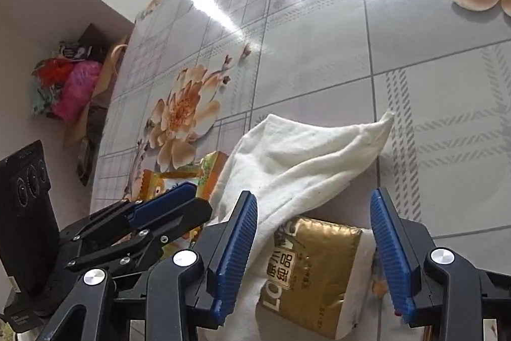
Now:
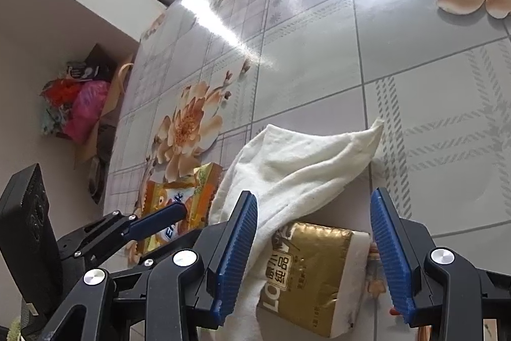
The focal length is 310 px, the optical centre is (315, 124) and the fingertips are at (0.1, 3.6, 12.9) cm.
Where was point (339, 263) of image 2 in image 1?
[347, 262]
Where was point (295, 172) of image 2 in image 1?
[300, 165]
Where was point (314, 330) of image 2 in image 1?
[318, 331]
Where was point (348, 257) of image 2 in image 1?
[357, 256]
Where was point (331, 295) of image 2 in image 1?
[339, 295]
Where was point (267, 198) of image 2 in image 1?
[269, 191]
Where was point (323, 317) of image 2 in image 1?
[328, 317]
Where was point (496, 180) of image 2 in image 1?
[507, 181]
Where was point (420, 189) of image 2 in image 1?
[430, 187]
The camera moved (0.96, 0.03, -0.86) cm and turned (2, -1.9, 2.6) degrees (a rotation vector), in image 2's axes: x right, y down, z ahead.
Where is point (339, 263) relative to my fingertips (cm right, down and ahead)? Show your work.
In image 1: (347, 262)
Lens distortion: significant, but it mostly cancels in the depth
With the camera's turn undone = (347, 262) rotated by (-2, 1.9, -2.6) degrees = (365, 274)
Shift in x = 365 - 339 = 26 px
Pixels from centre = 365 - 315 = 50 px
Depth = (focal length * move right - pixels from centre * move ahead) / shift = (310 * 0.96 - 50 * (-0.86)) / 26 = (297.6 - (-43)) / 26 = 340.6 / 26 = 13.1 cm
Right of the camera: about 1.1 cm
Down from the camera: about 6.4 cm
Offset = (right, down, depth) - fingertips = (1.1, 6.4, 13.1) - (0.1, 3.6, 12.9) = (1.0, 2.8, 0.2) cm
Would the fingertips close on that exact spot? no
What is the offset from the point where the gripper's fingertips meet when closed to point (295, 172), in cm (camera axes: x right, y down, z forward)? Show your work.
In image 1: (300, 165)
Lens distortion: small
With the camera's turn undone = (300, 165) rotated by (-2, 1.9, -2.6) degrees = (312, 176)
Shift in x = 312 - 295 = 17 px
Pixels from centre = 312 - 315 = -3 px
Depth = (focal length * move right - pixels from centre * move ahead) / shift = (310 * 0.96 - (-3) * (-0.86)) / 17 = (297.6 - 2.58) / 17 = 295.02 / 17 = 17.4 cm
Right of the camera = (x - centre x) * depth / focal length = (295 - 315) * 17.4 / 310 = -1.1 cm
Down from the camera = (y - centre y) * depth / focal length = (172 - 124) * 17.4 / 310 = 2.7 cm
Offset = (right, down, depth) - fingertips = (-1.1, 2.7, 17.4) - (0.1, 3.6, 12.9) = (-1.2, -0.9, 4.5) cm
Would the fingertips close on that exact spot? no
